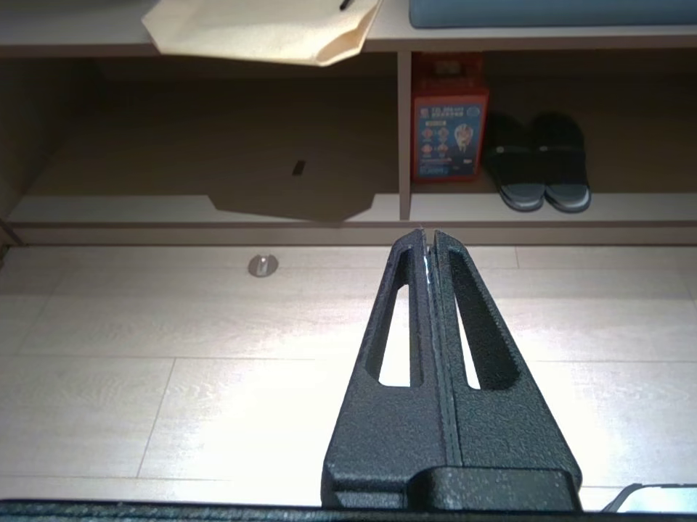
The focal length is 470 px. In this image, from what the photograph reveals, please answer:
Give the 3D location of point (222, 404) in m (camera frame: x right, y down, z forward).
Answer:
(-0.199, 0.230, 0.767)

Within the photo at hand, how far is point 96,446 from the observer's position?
74.7 cm

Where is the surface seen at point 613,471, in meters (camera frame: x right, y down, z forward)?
(0.380, 0.303, 0.642)

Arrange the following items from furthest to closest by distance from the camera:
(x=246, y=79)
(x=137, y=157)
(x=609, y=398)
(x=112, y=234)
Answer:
(x=246, y=79) → (x=137, y=157) → (x=112, y=234) → (x=609, y=398)

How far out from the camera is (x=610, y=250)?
0.879m

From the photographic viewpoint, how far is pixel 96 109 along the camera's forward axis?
1.177 metres

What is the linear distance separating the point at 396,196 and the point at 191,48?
17.53 inches

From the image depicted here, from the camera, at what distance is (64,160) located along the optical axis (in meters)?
1.068

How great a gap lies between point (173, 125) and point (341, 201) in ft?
1.548

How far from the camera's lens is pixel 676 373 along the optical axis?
0.720 meters

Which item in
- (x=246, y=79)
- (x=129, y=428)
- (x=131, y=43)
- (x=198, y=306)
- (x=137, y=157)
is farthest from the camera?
(x=246, y=79)

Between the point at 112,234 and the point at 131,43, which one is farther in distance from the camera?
the point at 112,234

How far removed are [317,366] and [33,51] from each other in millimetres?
613

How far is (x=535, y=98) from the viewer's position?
1.072m

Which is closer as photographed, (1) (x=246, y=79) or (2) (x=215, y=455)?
(2) (x=215, y=455)

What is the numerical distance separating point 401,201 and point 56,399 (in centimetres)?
66.4

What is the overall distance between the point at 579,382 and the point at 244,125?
86.7cm

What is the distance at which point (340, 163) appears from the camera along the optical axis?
3.252 ft

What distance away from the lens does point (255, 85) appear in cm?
118.6

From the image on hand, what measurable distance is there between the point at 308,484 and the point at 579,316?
0.530m

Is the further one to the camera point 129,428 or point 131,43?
point 129,428

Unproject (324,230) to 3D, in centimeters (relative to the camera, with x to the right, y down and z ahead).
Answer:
(-4.4, -5.9, 91.4)

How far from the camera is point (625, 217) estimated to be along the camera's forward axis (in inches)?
32.83
